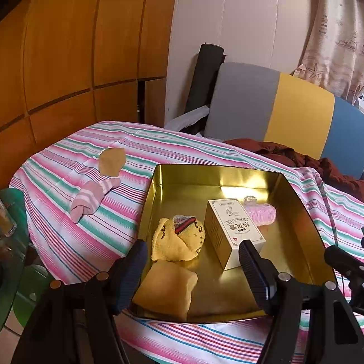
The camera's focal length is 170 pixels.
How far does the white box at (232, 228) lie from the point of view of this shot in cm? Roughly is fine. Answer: Relative to the camera, the white box at (232, 228) sits at a depth of 21 cm.
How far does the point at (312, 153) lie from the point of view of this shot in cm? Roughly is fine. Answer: Relative to the camera, the point at (312, 153) sits at a depth of 80 cm.
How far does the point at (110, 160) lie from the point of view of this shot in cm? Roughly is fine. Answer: Relative to the camera, the point at (110, 160) sits at a depth of 38 cm.
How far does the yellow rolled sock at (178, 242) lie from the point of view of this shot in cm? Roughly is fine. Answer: Relative to the camera, the yellow rolled sock at (178, 242) sits at a depth of 21 cm.
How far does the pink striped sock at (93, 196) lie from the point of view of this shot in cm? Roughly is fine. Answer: Relative to the camera, the pink striped sock at (93, 196) sits at a depth of 28 cm.
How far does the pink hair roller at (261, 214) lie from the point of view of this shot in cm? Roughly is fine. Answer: Relative to the camera, the pink hair roller at (261, 214) sits at a depth of 27 cm.
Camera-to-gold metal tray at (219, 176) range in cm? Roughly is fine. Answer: Judging by eye, the gold metal tray at (219, 176) is 35 cm from the camera.
